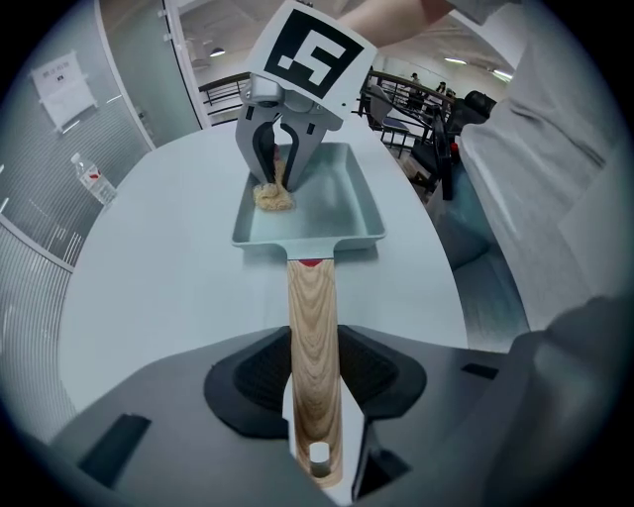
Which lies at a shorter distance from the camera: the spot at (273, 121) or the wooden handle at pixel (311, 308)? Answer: the wooden handle at pixel (311, 308)
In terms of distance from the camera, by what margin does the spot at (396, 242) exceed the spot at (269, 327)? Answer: 46 mm
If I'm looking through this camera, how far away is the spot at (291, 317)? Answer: 101 mm
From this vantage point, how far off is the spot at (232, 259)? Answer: 166 mm
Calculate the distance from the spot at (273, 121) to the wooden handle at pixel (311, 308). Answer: 184 mm
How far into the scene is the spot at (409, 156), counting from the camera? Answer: 1362 mm
